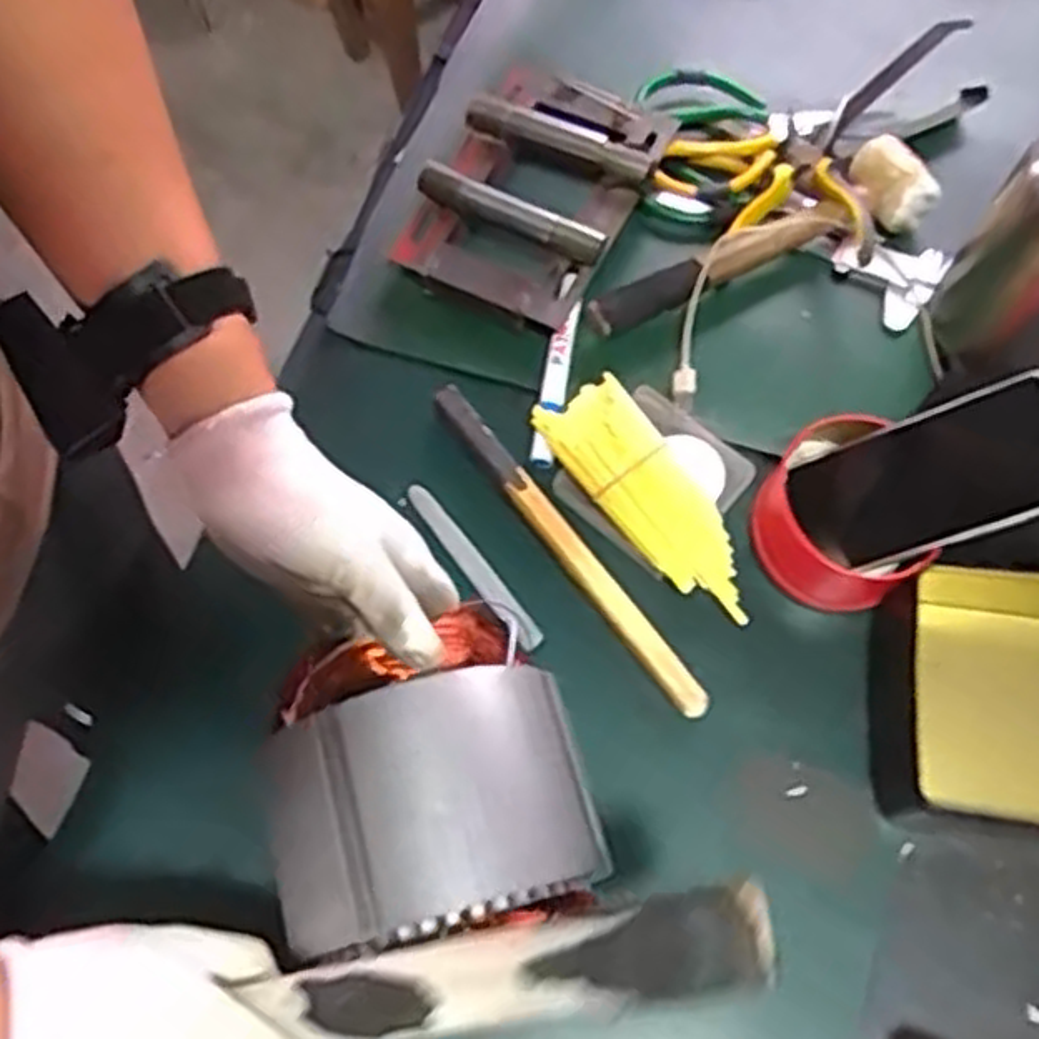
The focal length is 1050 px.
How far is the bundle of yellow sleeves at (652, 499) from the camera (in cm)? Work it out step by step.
Edge pixels: (571, 399), (748, 622)
Actual size across the view ≈ 17.5 cm
Apparent size = √((748 − 571)² + (622 − 399)²) = 285 px
Depth = focal length × actual size / apparent size = 1050 × 17.5 / 285 = 64.5 cm
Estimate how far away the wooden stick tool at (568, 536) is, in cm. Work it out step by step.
Edge pixels: (439, 389), (703, 716)
Actual size across the view ≈ 26.3 cm
Apparent size = √((703 − 439)² + (716 − 389)²) = 420 px
Depth = focal length × actual size / apparent size = 1050 × 26.3 / 420 = 65.8 cm
